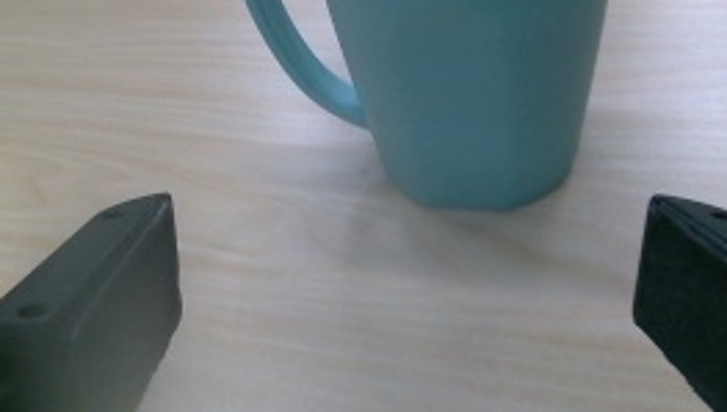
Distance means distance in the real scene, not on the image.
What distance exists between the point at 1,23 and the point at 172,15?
15.5 cm

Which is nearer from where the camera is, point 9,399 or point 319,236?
point 9,399

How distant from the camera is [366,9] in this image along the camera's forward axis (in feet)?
0.52

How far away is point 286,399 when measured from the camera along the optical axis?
167 millimetres

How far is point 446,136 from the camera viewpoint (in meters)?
0.18

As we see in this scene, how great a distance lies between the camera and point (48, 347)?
64 millimetres

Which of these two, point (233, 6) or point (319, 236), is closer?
point (319, 236)

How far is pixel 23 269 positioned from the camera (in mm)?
227

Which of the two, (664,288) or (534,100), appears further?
(534,100)

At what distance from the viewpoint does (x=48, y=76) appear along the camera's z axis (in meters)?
0.35

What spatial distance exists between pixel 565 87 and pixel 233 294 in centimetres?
12.3

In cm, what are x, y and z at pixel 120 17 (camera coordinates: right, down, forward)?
(-16.3, -12.6, 39.4)

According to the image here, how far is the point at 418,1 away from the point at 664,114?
0.12 m

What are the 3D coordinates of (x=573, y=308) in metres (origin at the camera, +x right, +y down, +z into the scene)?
(0.059, 0.029, 0.171)

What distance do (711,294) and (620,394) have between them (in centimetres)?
8.0

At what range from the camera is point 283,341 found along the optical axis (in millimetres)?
181

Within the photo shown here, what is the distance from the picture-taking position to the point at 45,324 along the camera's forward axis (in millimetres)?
63
